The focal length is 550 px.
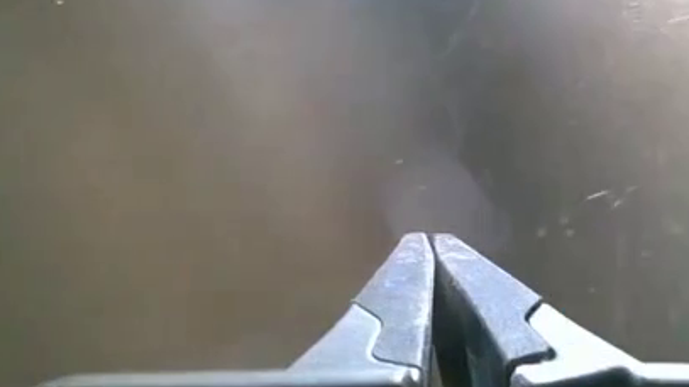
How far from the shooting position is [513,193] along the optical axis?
268 millimetres

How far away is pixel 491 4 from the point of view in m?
0.293

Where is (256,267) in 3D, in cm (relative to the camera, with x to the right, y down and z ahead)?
(-4.1, 3.5, 26.3)

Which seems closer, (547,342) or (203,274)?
(547,342)

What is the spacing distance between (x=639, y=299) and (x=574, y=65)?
0.125 meters

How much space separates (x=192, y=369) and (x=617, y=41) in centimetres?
27.3

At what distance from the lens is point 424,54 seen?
0.288m

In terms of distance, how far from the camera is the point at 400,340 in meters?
0.065

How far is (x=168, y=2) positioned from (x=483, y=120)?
0.180 metres

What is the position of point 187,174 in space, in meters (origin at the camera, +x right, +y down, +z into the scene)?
(-0.076, -0.009, 0.275)

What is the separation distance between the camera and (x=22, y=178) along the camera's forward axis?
27.7 cm

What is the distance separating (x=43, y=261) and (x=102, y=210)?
34 mm

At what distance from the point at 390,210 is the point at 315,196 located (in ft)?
0.121

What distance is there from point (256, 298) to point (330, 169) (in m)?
0.070

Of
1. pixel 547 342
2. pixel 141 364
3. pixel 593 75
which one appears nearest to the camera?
pixel 547 342

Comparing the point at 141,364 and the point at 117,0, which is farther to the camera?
the point at 117,0

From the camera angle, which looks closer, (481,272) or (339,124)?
(481,272)

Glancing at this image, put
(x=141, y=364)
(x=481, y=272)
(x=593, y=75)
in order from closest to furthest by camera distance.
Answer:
(x=481, y=272) < (x=141, y=364) < (x=593, y=75)

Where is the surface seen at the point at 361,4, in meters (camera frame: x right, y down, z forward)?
(0.010, -0.104, 0.295)

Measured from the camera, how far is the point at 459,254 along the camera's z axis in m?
0.092

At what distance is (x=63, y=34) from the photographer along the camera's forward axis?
0.965ft

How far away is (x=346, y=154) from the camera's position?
10.85 inches

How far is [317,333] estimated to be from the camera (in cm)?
25.5
